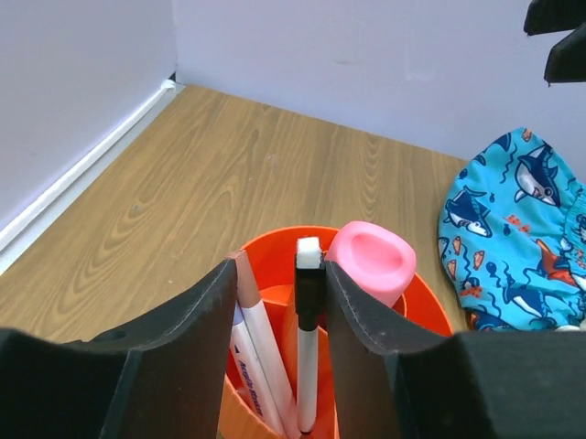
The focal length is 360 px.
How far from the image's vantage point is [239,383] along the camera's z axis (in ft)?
0.655

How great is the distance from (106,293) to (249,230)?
14.2cm

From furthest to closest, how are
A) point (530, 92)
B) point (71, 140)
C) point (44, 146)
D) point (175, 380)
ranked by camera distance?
point (530, 92) → point (71, 140) → point (44, 146) → point (175, 380)

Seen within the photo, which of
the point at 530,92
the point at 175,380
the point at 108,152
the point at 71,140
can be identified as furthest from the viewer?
the point at 530,92

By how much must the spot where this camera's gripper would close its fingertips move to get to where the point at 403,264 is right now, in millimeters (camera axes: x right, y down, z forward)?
(56, 0, 17)

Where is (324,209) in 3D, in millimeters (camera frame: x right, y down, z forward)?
(33, -16, 412)

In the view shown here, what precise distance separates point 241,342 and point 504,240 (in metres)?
0.312

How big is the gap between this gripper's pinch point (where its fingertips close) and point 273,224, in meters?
0.234

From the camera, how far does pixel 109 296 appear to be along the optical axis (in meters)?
0.294

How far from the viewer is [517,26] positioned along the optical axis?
452 millimetres

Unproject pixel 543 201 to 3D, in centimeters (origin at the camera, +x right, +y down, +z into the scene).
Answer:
(27.8, -2.5, 39.8)

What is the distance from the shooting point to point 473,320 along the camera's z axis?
1.076ft

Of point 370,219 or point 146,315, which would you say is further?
point 370,219

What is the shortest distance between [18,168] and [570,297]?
0.528 metres

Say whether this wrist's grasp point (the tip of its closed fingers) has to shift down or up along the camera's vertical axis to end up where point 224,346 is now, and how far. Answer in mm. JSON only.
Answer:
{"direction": "down", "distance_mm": 24}

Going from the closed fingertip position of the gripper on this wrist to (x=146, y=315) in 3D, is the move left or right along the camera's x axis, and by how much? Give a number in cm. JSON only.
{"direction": "left", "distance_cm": 3.2}

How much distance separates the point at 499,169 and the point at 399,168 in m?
0.122

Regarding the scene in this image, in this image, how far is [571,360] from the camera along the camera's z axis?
3.2 cm

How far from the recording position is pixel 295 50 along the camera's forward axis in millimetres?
528

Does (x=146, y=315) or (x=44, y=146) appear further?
(x=44, y=146)

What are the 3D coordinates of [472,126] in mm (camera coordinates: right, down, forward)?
(274, -150, 549)

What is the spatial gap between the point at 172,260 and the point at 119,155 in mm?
168

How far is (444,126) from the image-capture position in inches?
21.94

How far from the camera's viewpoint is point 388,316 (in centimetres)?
8.8

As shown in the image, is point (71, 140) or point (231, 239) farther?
point (71, 140)

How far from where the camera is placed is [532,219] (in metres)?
0.397

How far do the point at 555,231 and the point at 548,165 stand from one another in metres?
0.076
